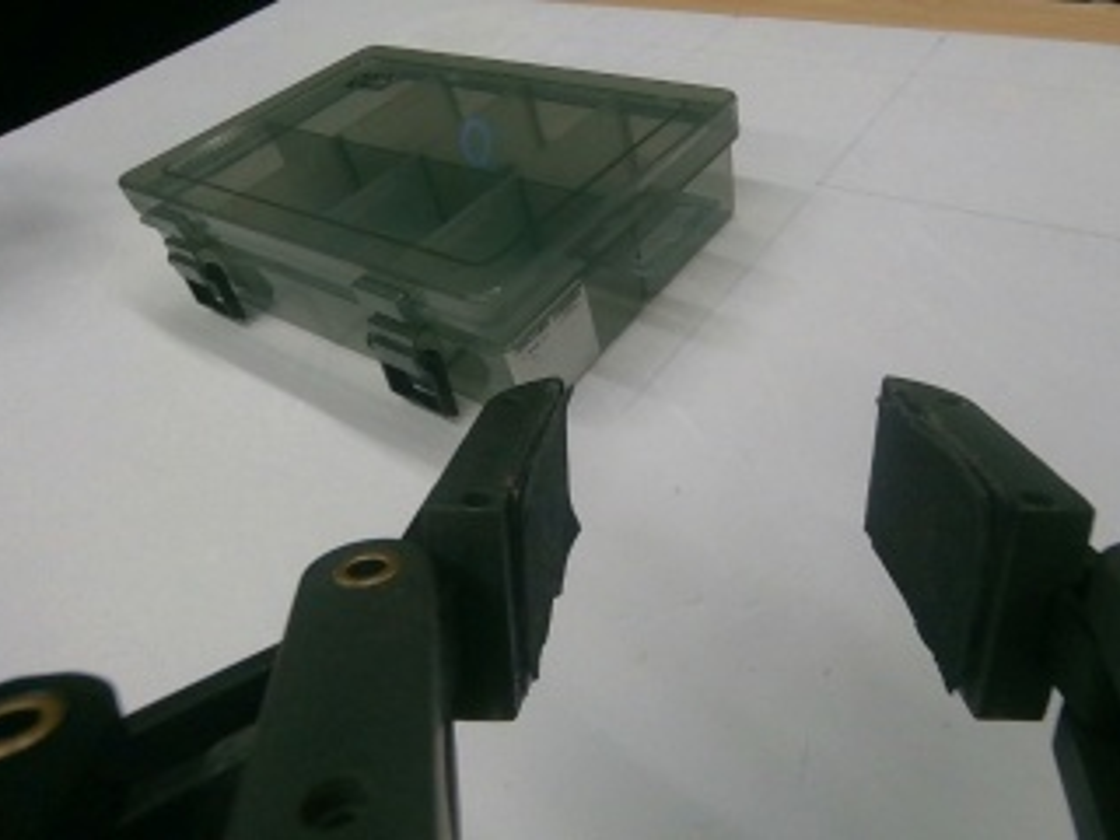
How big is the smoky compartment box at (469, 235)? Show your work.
Actual size ~ 20.6 cm
Endpoints: (126, 193), (685, 263)
Size in pixels = sqrt((685 - 126)**2 + (263 - 193)**2) = 563 px
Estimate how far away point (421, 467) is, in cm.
22.7
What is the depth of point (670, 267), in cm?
26.5
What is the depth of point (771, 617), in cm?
17.8
